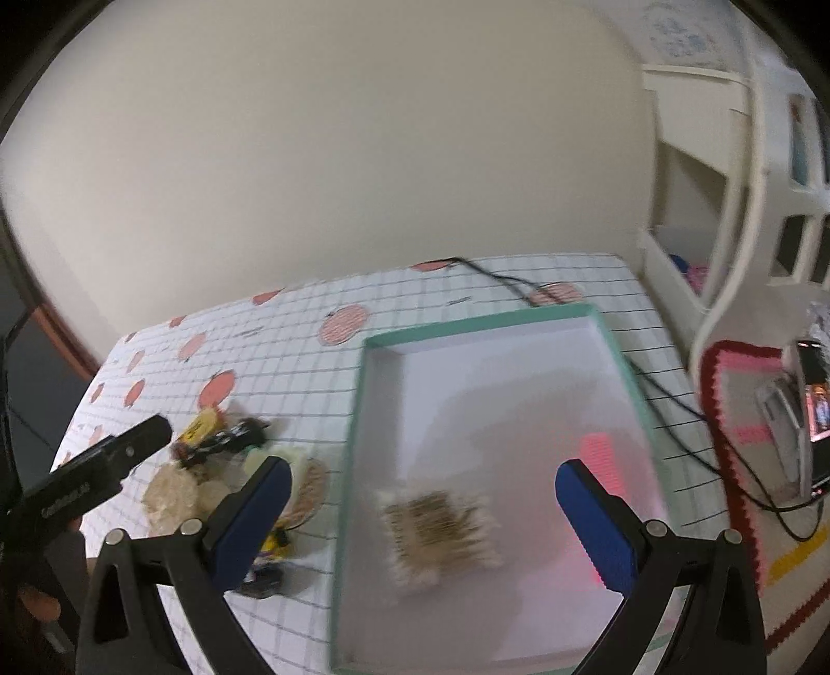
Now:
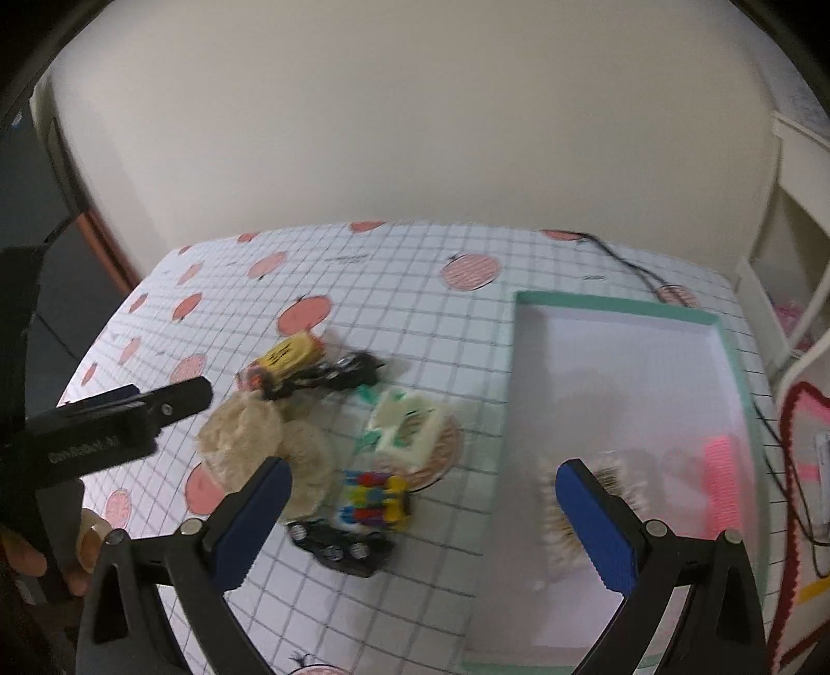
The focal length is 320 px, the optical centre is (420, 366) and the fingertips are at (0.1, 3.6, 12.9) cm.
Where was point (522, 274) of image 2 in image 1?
[388, 317]
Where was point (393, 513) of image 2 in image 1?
[269, 547]
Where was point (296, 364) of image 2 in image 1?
[206, 435]
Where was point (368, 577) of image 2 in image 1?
[262, 599]
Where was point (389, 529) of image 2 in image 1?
[273, 560]
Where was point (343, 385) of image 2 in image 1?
[239, 447]
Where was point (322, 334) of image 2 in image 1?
[228, 405]
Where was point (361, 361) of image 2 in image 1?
[248, 426]
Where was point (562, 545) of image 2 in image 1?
[400, 565]
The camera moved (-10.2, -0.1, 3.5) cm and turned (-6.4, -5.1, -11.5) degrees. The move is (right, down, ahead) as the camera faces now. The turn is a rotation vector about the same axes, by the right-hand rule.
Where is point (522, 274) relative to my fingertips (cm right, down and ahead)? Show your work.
Match in image 1: (388, 317)
Lens distortion: too large to triangulate
Depth by eye ≈ 33.1 cm
Right of the camera ≈ 11.4 cm
Down from the camera ≈ -10.1 cm
Offset = (right, down, depth) - fingertips = (11.4, -10.1, 33.1) - (0.1, 3.6, 12.9) = (11.3, -13.7, 20.2) cm
Is that point where the fingertips would close? no
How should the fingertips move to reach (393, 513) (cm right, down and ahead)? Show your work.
Match in image 1: (269, 547)
Lens distortion: too large to triangulate
Depth by eye ≈ 17.7 cm
Right of the camera ≈ -1.6 cm
Down from the camera ≈ 8.8 cm
Offset = (right, down, depth) - fingertips = (-1.6, 8.8, 17.7) - (0.1, 3.6, 12.9) = (-1.7, 5.2, 4.8) cm
Is that point where the fingertips would close? no
